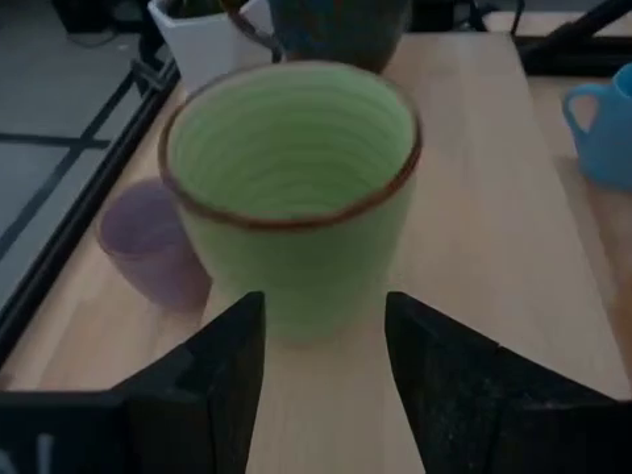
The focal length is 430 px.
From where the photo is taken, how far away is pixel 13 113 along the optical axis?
212.3 cm

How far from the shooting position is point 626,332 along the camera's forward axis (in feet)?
1.16

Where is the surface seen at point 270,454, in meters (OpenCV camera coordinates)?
(-0.018, 0.087, 0.168)

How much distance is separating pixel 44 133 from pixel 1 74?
0.78 metres

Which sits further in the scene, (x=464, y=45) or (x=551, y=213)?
(x=464, y=45)

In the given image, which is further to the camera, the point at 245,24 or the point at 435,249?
the point at 245,24

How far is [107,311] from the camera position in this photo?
380mm

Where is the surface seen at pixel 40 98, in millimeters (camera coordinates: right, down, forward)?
(-1481, -746, 2201)

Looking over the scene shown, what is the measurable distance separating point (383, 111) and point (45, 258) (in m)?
0.39

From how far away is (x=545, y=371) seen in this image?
68 millimetres

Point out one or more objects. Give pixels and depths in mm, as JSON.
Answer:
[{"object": "green mug", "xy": [291, 171], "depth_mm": 192}]

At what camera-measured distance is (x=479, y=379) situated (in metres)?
0.07

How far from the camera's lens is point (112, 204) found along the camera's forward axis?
331 mm

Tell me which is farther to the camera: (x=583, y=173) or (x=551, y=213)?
(x=583, y=173)

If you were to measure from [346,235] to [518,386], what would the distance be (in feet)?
0.24

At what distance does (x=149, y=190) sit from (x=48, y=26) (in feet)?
10.47

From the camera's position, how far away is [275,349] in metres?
0.20

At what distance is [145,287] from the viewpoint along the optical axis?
12.96 inches
